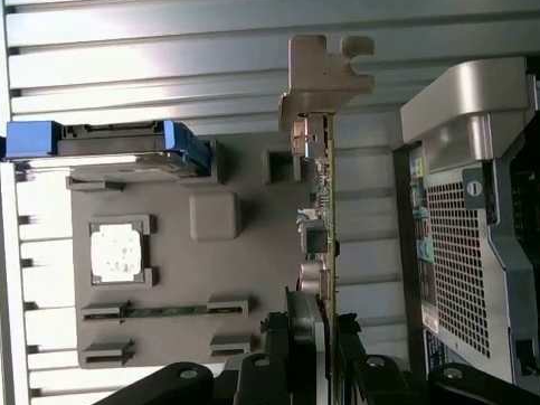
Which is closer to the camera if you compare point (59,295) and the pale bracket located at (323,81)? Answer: The pale bracket located at (323,81).
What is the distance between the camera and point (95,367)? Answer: 39 cm.
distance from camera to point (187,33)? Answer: 42 cm.
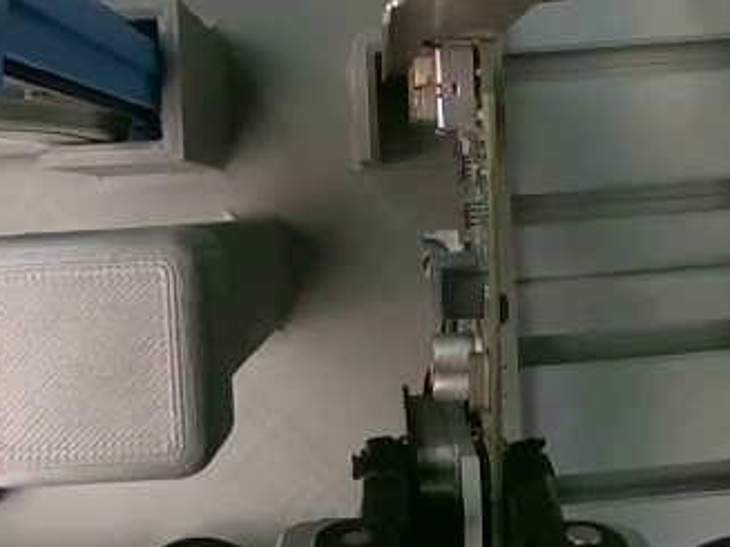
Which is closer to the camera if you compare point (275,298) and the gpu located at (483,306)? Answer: The gpu located at (483,306).
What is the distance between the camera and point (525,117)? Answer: 24 cm.
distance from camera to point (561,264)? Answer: 24 cm.
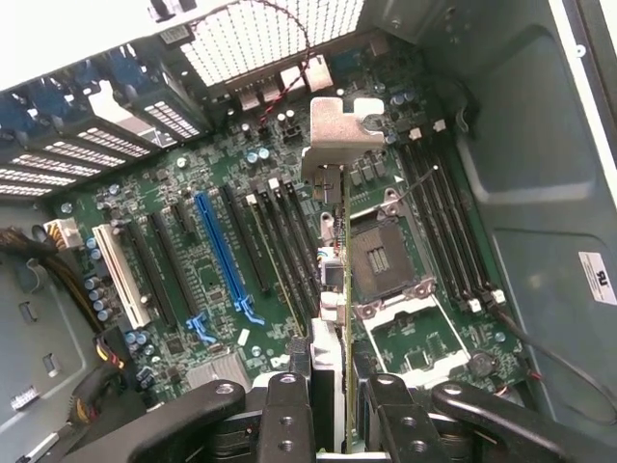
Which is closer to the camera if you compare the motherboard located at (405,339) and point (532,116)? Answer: Point (532,116).
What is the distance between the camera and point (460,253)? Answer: 31 cm.
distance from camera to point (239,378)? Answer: 31 cm.
